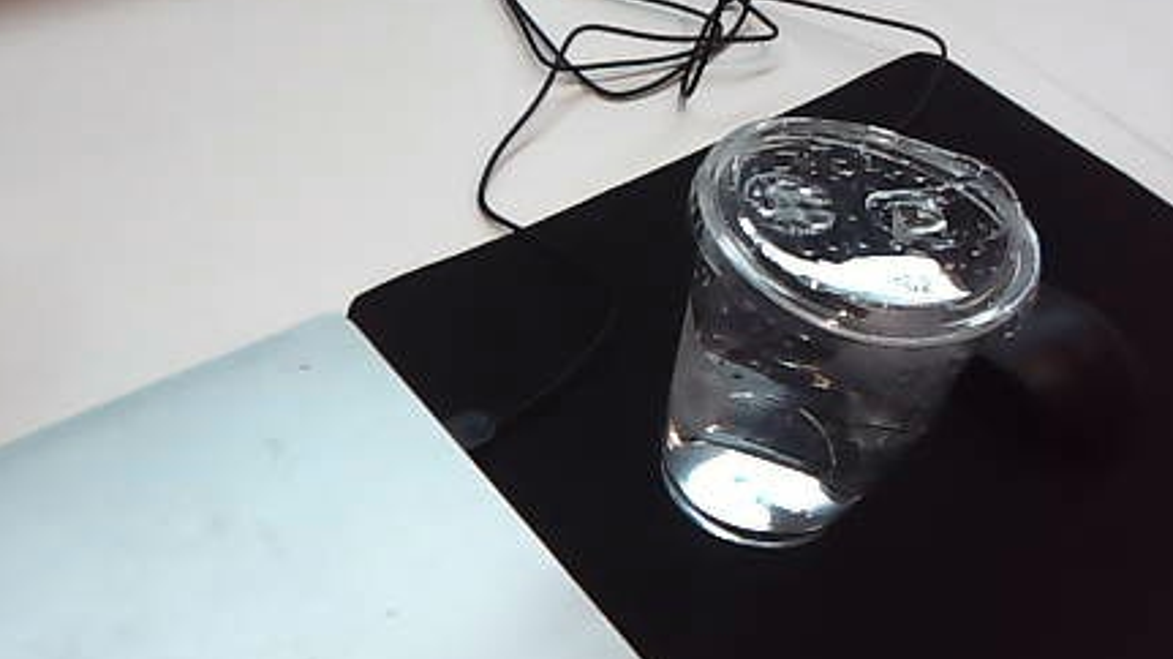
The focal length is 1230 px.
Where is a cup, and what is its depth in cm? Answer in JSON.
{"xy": [842, 333], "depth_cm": 32.5}
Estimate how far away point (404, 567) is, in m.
0.38
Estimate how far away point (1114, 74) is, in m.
0.65
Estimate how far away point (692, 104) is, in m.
0.59
